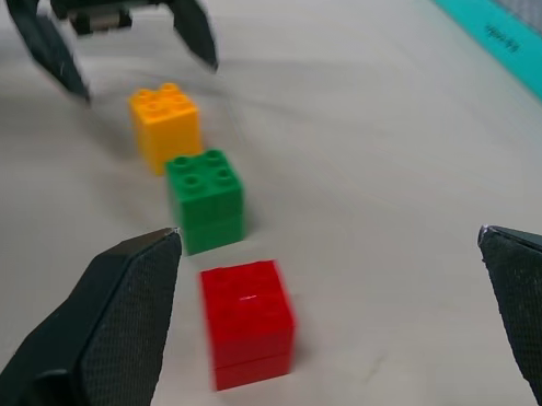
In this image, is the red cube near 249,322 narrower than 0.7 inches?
no

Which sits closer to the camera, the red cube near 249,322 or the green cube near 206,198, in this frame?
The red cube is in front.

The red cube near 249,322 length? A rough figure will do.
close to 2 inches

